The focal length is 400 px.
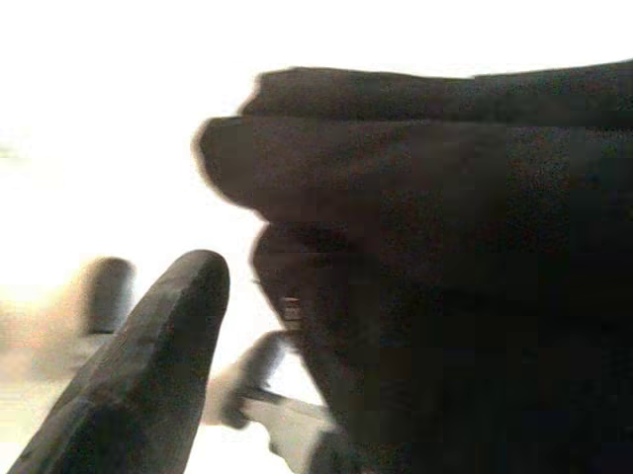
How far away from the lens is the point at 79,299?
58.3cm

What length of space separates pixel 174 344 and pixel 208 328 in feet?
0.04

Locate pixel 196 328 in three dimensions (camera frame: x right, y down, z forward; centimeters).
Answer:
(-2.3, 1.6, 7.4)

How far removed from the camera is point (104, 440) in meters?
0.06

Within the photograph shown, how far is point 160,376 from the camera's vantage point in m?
0.06

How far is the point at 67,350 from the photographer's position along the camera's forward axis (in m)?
0.58

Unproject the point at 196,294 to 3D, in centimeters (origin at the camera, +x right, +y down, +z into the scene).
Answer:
(-2.4, 1.1, 7.9)

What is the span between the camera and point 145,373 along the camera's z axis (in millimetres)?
61

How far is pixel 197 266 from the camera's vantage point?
0.09m

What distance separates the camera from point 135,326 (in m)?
0.07

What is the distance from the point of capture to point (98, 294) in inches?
22.75

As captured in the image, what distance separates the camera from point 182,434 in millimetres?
66

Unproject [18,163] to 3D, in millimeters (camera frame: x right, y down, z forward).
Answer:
(-419, -112, 546)
